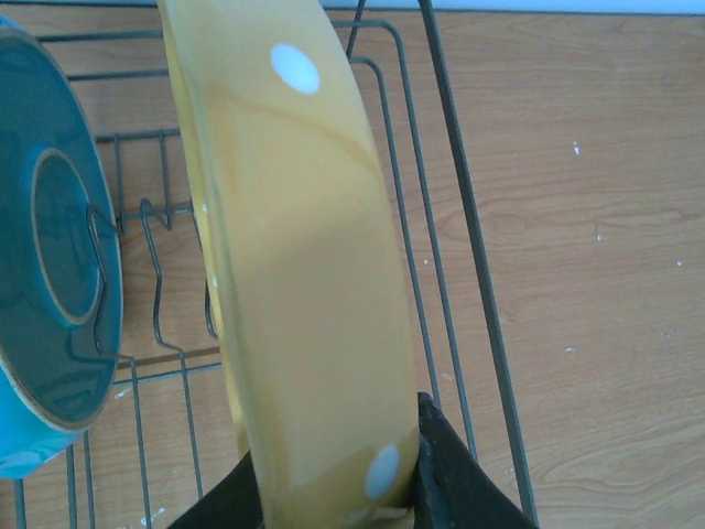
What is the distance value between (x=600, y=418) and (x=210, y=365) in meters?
0.294

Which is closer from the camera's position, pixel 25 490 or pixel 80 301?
pixel 80 301

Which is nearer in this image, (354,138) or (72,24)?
(354,138)

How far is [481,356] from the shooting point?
32.3cm

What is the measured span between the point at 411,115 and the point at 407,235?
98mm

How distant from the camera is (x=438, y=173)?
1.128 feet

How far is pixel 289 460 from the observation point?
0.054 metres

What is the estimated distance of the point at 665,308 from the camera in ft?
1.165

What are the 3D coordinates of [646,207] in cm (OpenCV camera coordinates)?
(25.5, -4.7, 37.0)

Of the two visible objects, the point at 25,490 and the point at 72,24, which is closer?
the point at 25,490

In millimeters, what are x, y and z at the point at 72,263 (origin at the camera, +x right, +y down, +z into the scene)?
(-132, 1, 201)

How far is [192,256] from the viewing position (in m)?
0.301

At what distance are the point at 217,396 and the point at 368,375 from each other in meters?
0.256

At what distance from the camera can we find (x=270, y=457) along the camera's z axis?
0.054 metres

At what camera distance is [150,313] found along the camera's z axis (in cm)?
29.0

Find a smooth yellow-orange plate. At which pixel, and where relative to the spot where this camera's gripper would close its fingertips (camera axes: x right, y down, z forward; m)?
(297, 276), offset (-0.009, -0.031, -0.038)

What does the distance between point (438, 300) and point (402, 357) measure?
0.268 m

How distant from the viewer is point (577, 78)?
383mm
